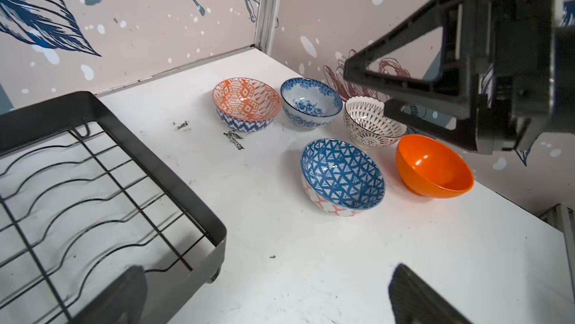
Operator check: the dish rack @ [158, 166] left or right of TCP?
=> Easy: left.
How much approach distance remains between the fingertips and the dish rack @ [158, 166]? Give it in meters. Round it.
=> I'd say 0.18 meters.
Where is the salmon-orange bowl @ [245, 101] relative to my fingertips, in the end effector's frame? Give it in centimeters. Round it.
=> It's 3 centimeters left, 8 centimeters down and 39 centimeters forward in the gripper's frame.
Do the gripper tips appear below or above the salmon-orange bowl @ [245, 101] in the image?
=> The gripper tips appear below the salmon-orange bowl @ [245, 101] in the image.
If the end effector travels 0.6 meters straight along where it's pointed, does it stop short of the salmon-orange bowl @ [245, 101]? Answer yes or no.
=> no
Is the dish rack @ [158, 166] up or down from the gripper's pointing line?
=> To aim directly at the dish rack @ [158, 166], the end effector must shift, in its own frame, down.
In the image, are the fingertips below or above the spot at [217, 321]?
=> In the image, the fingertips are above the spot at [217, 321].
